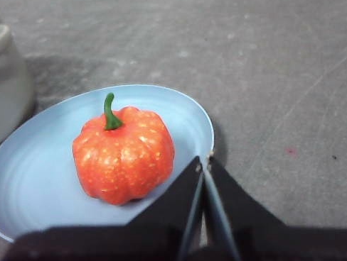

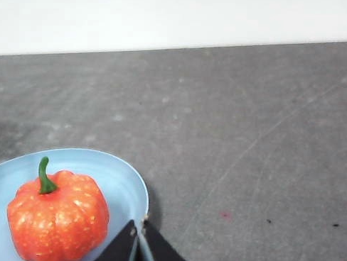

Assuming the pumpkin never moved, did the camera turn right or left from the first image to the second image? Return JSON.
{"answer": "right"}
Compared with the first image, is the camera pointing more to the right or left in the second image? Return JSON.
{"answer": "right"}
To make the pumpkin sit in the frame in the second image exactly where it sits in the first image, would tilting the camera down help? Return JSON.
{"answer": "yes"}
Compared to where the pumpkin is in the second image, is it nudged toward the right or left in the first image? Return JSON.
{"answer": "right"}
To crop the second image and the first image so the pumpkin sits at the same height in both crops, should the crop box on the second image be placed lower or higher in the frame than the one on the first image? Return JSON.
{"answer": "lower"}
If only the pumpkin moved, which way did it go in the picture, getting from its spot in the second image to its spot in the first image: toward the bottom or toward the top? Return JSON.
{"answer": "toward the top"}
